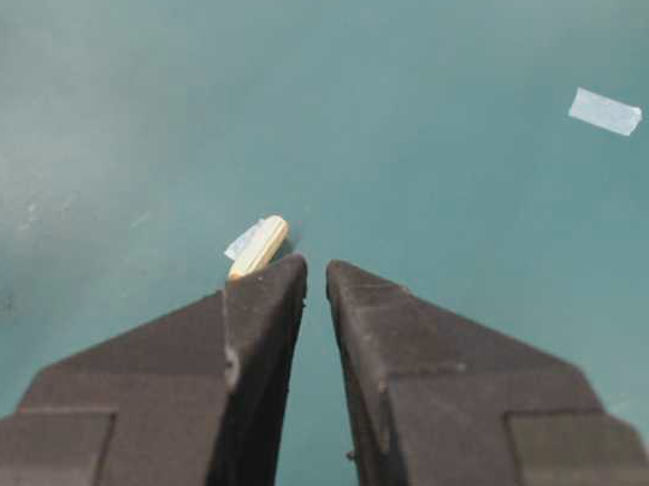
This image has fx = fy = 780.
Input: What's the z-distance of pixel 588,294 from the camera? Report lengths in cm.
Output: ~24.7 centimetres
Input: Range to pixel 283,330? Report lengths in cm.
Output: ~12.4 centimetres
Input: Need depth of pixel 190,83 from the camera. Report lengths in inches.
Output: ~10.5 inches
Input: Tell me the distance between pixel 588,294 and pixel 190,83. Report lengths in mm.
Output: ~148 millimetres
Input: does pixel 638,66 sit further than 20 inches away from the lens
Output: No
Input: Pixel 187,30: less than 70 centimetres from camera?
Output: Yes
